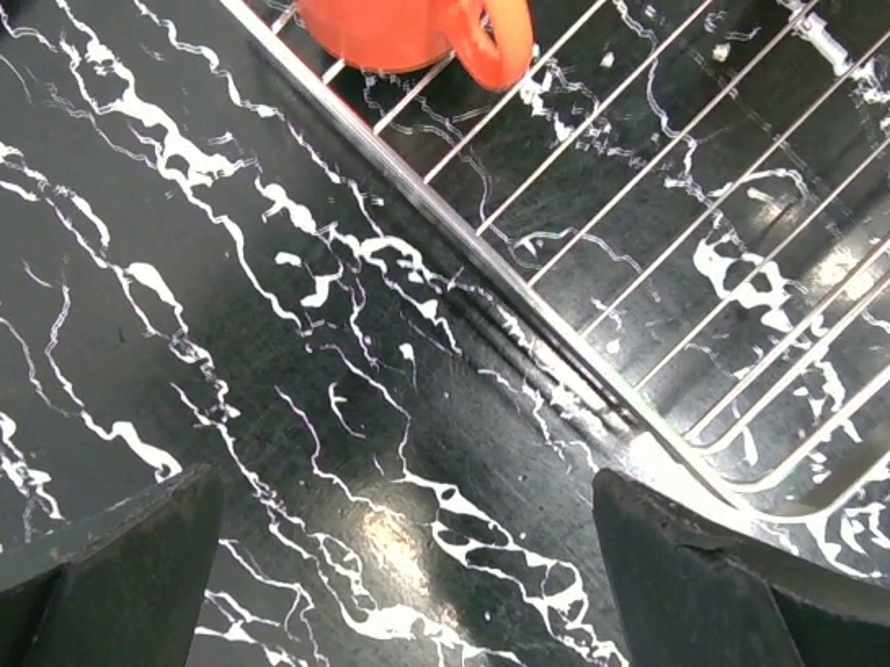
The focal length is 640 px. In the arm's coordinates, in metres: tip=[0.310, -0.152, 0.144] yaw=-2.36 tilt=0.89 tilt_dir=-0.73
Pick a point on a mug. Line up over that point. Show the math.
Mug: at (389, 36)
Spot straight below the gripper: (433, 448)
Offset right in the picture ~ -0.016 m
Offset up in the picture ~ 0.156 m
Picture right, in the arm's axes = (cos(yaw), sin(yaw)) = (cos(-2.36), sin(-2.36)) = (-0.710, -0.704)
Picture up, in the arm's axes = (-sin(yaw), cos(yaw)) = (0.704, -0.710)
Move = offset right * picture right + offset up * picture up = -0.016 * (-0.710, -0.704) + 0.156 * (0.704, -0.710) = (0.121, -0.099) m
New position = tip + move = (0.310, -0.152) + (0.121, -0.099) = (0.431, -0.251) m
Length of the move = sqrt(0.121**2 + (-0.099)**2) = 0.156 m
Already lined up (within 0.02 m)? 0.156 >= 0.02, so no
